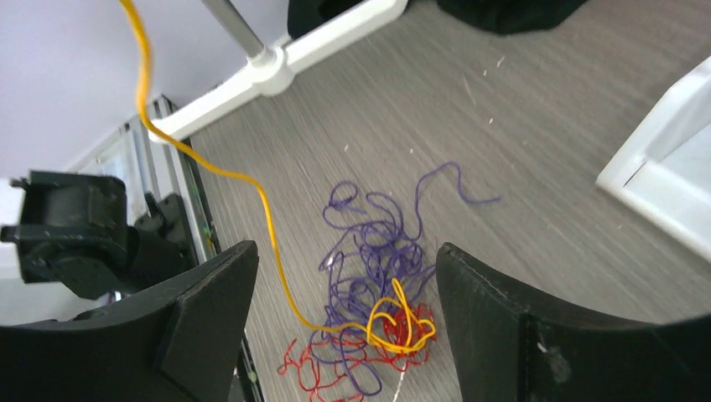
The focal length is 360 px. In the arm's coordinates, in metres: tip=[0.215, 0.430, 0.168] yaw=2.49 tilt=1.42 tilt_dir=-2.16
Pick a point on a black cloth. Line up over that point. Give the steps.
Black cloth: at (505, 17)
Spot straight below the gripper: (421, 322)
Gap right in the picture ≈ 0.113 m
Gap up in the picture ≈ 0.267 m
Picture right, in the arm's axes = (cos(yaw), sin(yaw)) = (cos(2.49), sin(2.49)) = (-0.795, 0.606)
Picture up, in the arm's axes = (-sin(yaw), cos(yaw)) = (-0.606, -0.795)
Move = gap right × picture right + gap up × picture up = 0.113 × (-0.795, 0.606) + 0.267 × (-0.606, -0.795) = (-0.252, -0.144) m
New position = tip + move = (0.215, 0.430) + (-0.252, -0.144) = (-0.037, 0.286) m
Distance to move = √((-0.252)² + (-0.144)²) = 0.290 m
Lined up before the move (within 0.02 m)? 0.290 ≥ 0.02, so no
